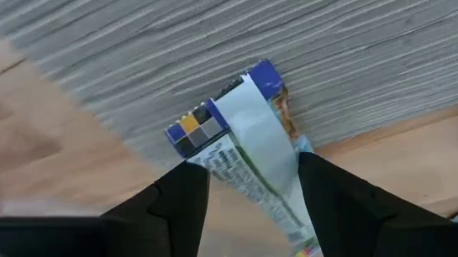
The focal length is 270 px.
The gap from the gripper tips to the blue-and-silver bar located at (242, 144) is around 2.0 cm.
